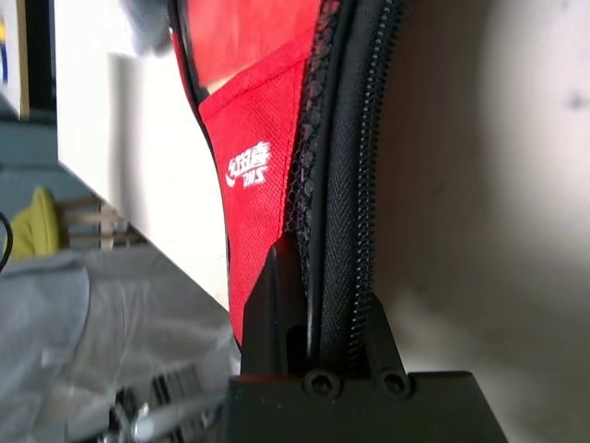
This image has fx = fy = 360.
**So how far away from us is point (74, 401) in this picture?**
~56.2 cm

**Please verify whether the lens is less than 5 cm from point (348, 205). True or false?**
false

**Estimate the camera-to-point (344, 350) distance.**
~8.6 cm

